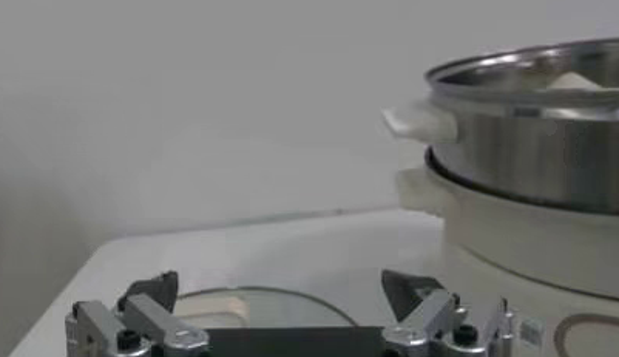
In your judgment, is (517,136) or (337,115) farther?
(337,115)

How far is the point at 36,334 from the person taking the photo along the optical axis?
1.680ft

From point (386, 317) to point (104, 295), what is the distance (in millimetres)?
322

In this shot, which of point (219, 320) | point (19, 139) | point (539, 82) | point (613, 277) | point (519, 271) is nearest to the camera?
point (613, 277)

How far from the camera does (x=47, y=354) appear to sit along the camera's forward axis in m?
0.475

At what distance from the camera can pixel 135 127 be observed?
0.706m

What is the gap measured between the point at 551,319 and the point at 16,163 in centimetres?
70.4

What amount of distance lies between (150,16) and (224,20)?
0.333 ft

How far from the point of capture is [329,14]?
0.675 m

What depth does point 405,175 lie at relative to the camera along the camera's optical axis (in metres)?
0.464

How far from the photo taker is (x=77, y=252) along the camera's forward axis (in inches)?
29.77

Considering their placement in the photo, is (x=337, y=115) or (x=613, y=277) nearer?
(x=613, y=277)

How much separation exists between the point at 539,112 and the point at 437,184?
0.112 m

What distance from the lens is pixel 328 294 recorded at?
0.542 meters

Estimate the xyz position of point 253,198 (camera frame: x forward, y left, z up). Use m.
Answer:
(0.745, 0.084, -0.029)

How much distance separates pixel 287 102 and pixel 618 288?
470mm

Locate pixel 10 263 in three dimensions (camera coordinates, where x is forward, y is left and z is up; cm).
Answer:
(75.6, 47.3, -13.5)

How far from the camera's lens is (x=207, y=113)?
0.705 m

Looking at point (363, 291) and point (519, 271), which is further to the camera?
point (363, 291)

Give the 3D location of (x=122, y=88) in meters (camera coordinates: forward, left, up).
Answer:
(0.688, 0.264, 0.126)

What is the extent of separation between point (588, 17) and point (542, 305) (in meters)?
0.499

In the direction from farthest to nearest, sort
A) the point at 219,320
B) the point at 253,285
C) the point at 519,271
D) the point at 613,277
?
the point at 253,285 > the point at 219,320 > the point at 519,271 > the point at 613,277

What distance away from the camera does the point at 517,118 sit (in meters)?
0.327
